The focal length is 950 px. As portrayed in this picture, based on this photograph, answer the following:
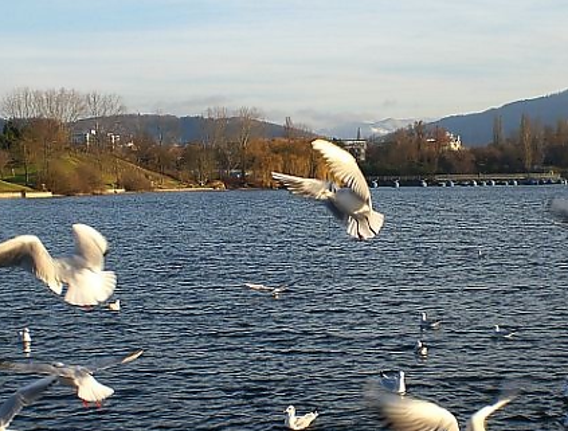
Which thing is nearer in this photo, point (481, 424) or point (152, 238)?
point (481, 424)

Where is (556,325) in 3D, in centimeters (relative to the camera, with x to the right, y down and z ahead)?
(801, 323, 2762)

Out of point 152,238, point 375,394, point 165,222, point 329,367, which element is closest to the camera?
point 375,394

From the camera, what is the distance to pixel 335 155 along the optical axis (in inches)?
498

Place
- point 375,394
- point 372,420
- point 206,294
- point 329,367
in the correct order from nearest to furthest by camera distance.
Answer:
point 375,394, point 372,420, point 329,367, point 206,294

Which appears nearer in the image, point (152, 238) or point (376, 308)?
point (376, 308)

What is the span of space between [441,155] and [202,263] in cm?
2699

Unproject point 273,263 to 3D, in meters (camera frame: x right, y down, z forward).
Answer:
(-0.50, 2.29, 44.94)

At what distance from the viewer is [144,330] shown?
28.3 metres

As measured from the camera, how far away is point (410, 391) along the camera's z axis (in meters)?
20.6

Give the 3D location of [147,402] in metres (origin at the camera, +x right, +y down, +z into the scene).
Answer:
(-2.94, 4.01, 20.35)

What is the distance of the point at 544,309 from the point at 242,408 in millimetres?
14253

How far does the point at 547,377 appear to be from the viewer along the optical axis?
2150cm

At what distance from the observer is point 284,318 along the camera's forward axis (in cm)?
2961

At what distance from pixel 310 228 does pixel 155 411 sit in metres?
47.4

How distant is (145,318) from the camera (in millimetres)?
30358

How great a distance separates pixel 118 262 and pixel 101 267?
33.9m

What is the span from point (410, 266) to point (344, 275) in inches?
163

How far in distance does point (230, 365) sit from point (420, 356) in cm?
483

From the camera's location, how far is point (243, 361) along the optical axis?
24.0 m

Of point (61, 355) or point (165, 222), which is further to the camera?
point (165, 222)

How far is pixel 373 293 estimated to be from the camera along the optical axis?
34880 millimetres

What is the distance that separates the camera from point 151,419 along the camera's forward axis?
62.6 ft
